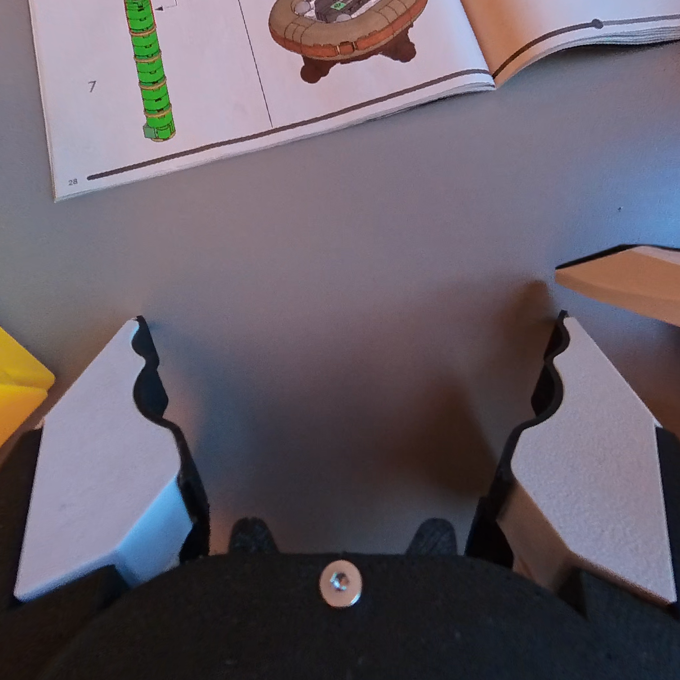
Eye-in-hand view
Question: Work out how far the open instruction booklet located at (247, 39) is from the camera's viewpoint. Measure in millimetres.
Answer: 165 millimetres

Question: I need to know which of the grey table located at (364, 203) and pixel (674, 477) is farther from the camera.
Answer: The grey table located at (364, 203)

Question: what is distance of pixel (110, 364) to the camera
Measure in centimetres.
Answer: 10.0 centimetres

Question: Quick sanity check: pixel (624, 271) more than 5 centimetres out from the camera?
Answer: Yep

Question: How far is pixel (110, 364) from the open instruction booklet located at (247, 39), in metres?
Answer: 0.160 metres

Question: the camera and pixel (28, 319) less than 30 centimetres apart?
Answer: Yep

